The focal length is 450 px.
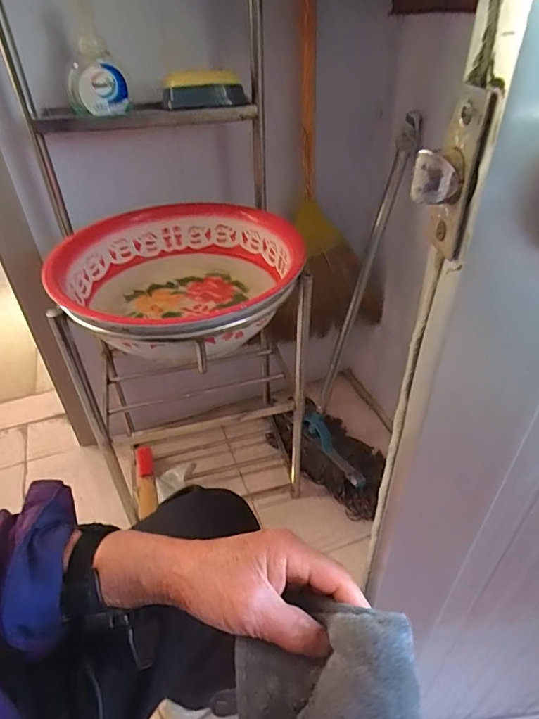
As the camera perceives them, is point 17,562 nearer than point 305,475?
Yes

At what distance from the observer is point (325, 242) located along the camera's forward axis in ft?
3.44

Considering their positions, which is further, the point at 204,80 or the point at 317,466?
the point at 317,466

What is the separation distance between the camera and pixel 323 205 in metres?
1.02

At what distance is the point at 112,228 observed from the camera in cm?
79.9

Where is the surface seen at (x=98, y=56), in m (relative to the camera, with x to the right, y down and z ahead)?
(-0.255, -0.453, 0.675)

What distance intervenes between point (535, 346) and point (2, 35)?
72.3 cm

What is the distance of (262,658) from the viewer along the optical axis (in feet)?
1.01

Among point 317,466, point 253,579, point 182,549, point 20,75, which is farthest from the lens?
point 317,466

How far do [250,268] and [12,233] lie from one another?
454 mm

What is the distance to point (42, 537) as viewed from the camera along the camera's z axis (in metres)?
0.35

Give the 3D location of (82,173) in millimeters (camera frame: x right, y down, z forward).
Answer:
(-337, -335, 813)

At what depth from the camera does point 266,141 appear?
2.775 ft

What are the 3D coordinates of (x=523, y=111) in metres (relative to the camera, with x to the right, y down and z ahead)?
(0.079, -0.077, 0.139)

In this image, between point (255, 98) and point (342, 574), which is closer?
point (342, 574)

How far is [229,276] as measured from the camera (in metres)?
0.81

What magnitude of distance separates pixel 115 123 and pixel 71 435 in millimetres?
843

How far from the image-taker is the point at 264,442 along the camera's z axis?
1.19 meters

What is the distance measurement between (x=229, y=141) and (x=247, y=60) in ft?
0.42

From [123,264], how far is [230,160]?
11.18 inches

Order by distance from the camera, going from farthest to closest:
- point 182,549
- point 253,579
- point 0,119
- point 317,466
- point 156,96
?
1. point 317,466
2. point 156,96
3. point 0,119
4. point 182,549
5. point 253,579

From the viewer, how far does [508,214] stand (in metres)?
0.16

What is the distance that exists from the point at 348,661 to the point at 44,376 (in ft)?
4.54
